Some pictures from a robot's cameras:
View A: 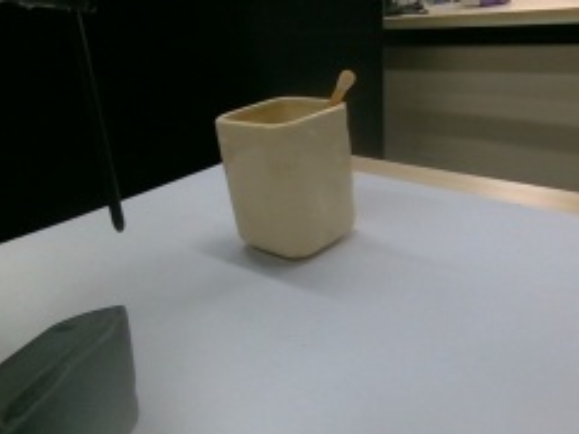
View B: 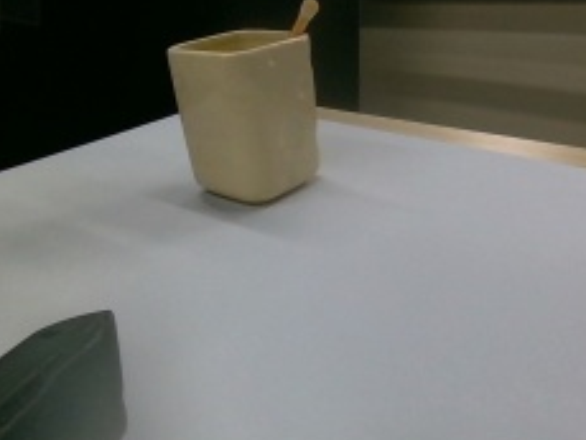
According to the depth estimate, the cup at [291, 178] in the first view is 0.386 m from the camera.
